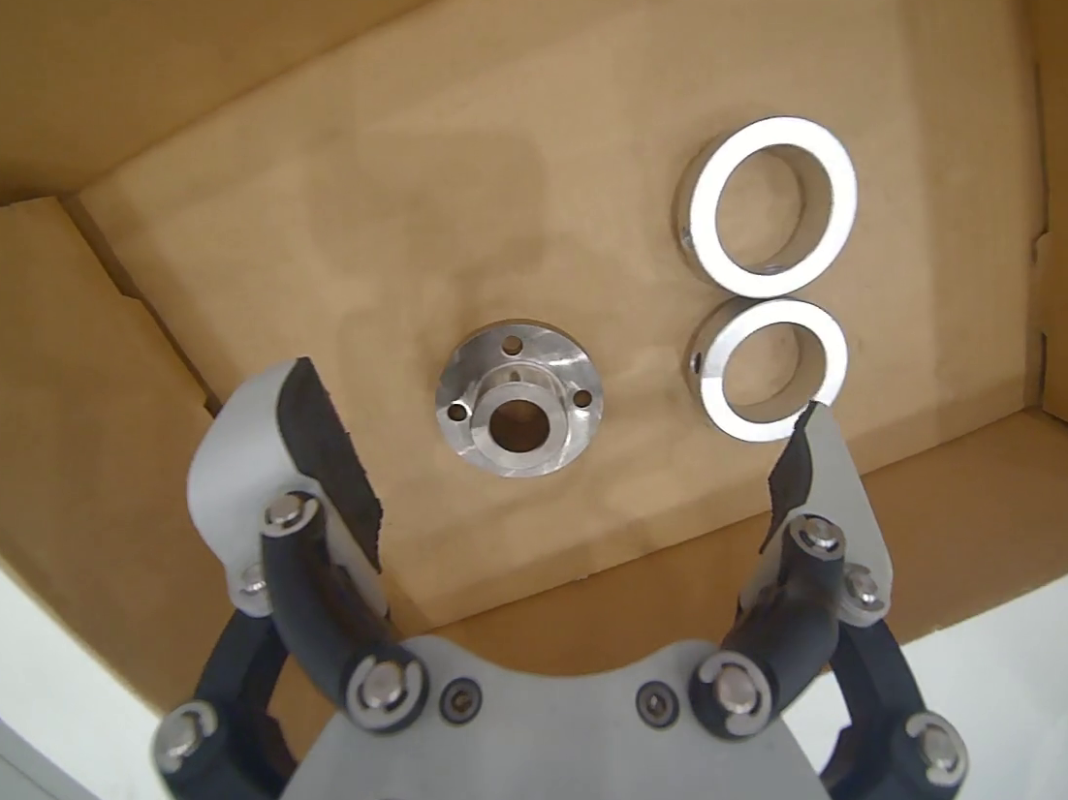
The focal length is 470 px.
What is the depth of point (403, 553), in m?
0.183
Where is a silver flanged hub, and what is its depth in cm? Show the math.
Pixel: (520, 399)
Edge pixels: (447, 363), (592, 435)
Size in pixels = sqrt((592 - 447)**2 + (435 - 363)**2) = 162 px
Actual size ~ 5.4 cm
Distance from the camera = focal length * actual size / size in pixels = 470 * 5.4 / 162 = 15.7 cm
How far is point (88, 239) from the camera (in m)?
0.134
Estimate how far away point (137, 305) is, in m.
0.141
